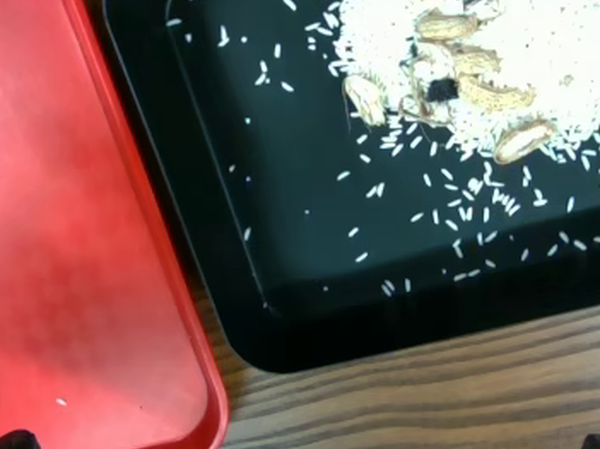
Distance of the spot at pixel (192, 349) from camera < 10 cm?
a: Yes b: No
b
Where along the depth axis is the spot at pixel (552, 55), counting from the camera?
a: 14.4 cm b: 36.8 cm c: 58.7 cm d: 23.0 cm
d
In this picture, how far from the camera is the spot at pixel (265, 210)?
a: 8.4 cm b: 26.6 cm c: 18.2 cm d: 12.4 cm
b
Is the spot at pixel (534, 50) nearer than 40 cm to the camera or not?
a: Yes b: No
a
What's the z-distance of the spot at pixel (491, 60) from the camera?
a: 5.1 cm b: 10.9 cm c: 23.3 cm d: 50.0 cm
c
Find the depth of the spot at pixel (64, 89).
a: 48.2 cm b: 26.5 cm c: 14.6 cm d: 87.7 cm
b
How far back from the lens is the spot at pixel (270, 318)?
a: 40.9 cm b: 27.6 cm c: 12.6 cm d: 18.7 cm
b
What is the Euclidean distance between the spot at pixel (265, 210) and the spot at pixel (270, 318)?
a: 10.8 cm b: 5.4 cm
b
